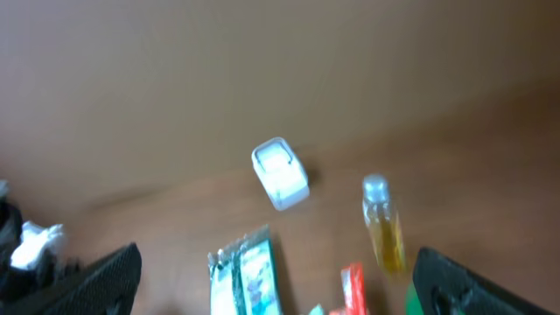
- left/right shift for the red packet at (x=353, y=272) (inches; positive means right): +4.2
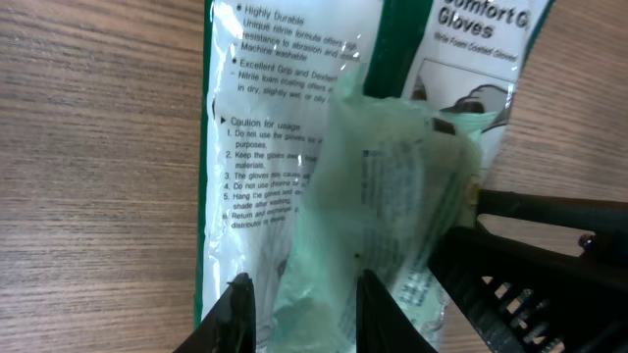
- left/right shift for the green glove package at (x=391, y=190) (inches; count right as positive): +0.9
